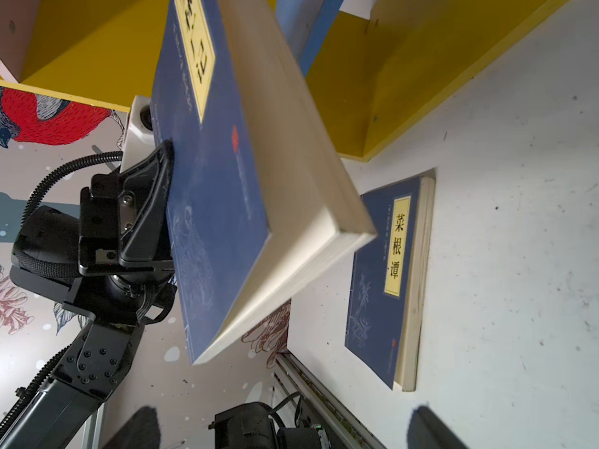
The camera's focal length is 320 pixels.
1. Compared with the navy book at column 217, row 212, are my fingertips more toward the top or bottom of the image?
bottom
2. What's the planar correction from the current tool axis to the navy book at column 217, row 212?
left 2.4 centimeters and up 4.0 centimeters
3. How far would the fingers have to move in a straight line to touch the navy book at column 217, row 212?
7.1 centimeters
